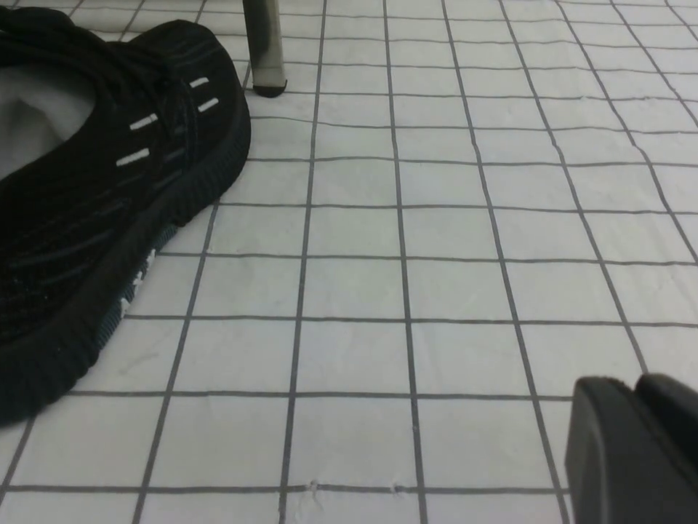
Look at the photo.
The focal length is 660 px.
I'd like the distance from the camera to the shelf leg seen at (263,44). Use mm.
around 366 mm
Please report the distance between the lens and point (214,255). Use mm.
around 290 mm
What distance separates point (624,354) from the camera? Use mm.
around 250 mm
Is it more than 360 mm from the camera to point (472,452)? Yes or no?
no
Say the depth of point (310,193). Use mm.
around 323 mm
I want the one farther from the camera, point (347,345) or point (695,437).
point (347,345)
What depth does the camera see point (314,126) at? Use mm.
around 369 mm
